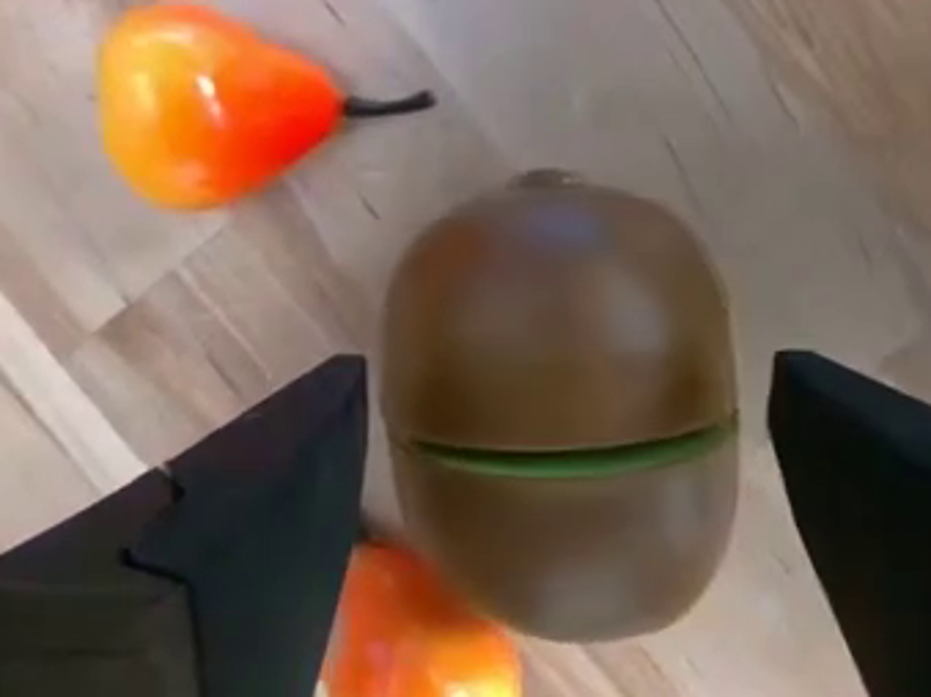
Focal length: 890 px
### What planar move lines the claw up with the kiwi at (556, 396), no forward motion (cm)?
0.4cm to the left, 0.2cm down.

